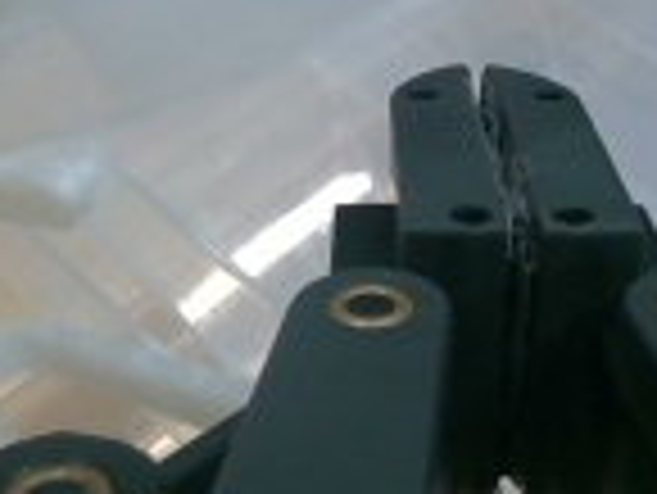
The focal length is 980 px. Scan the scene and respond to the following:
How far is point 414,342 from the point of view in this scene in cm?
7.4

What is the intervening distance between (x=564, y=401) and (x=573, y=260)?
1.3cm

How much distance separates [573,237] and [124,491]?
4.2cm

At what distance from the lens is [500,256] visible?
0.085 metres

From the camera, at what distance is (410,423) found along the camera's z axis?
66mm

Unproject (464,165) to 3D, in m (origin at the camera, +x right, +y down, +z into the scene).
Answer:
(0.013, -0.008, 0.095)

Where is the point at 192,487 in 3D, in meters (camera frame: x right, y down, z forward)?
(-0.009, 0.016, 0.069)

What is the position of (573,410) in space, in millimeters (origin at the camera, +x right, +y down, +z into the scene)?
(22, 14, 87)

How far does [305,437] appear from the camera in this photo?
65 mm

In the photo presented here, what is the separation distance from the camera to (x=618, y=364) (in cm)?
7.6

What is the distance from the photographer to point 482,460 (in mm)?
88

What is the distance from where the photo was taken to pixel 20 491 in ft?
0.208

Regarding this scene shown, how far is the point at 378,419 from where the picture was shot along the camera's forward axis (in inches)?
2.60

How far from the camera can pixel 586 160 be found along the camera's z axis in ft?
0.305
